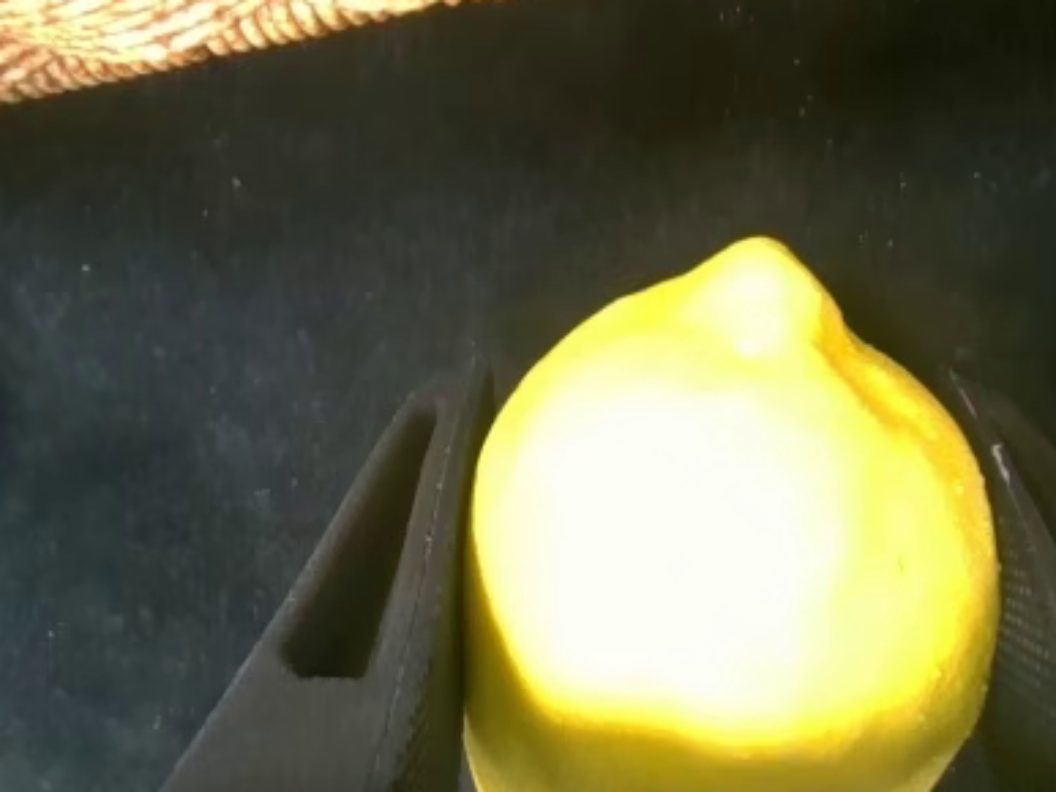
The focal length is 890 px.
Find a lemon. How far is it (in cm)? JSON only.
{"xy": [735, 558], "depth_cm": 8.9}
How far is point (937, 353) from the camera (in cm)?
12.7
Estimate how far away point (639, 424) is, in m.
0.095
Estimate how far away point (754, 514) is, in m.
0.089
